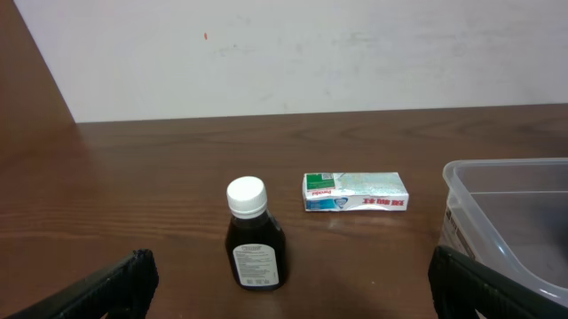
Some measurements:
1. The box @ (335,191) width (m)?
Best guess: 0.046 m.
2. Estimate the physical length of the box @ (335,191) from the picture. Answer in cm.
It's about 11.9 cm long.
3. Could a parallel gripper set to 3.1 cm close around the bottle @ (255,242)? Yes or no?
no
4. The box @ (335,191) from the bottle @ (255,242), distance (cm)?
They're about 13.5 cm apart.
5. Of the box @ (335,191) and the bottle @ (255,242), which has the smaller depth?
The bottle is nearer.
